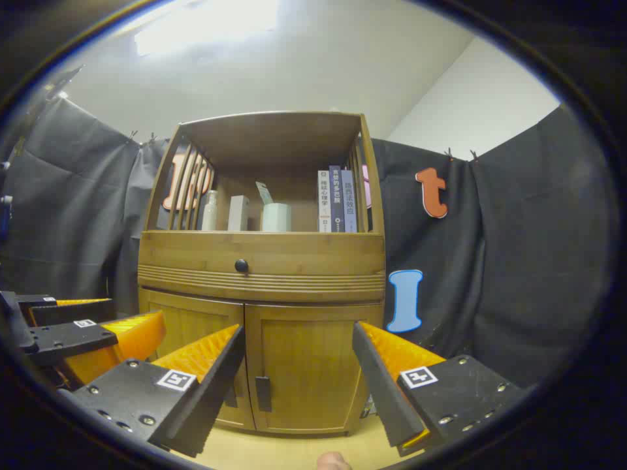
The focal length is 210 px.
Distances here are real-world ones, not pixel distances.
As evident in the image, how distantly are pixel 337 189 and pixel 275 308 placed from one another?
0.44 m

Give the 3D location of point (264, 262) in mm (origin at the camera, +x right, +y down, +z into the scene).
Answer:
(-93, 60, 387)

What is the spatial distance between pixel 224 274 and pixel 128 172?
1.02 metres

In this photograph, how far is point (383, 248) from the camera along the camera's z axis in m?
0.41

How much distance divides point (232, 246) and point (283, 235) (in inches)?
4.17

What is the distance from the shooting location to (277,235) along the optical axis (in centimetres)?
40.2

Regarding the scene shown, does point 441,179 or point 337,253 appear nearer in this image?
point 337,253

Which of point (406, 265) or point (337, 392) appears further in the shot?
point (406, 265)

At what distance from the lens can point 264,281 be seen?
37.7cm

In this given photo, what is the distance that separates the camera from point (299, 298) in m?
0.37

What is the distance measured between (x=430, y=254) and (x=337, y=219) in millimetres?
516

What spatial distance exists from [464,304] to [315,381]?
83.8 cm

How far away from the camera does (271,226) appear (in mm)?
542

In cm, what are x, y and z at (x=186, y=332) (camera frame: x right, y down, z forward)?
(-27.0, 23.9, 34.6)

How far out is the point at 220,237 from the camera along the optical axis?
39.5 cm

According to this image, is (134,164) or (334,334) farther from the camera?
(134,164)

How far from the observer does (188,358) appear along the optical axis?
7.9 cm

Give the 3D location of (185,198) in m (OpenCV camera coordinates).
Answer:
(-0.451, -0.150, 0.635)

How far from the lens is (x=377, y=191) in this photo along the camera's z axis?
0.47 m

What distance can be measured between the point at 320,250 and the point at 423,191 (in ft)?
2.49

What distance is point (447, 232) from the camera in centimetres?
85.0
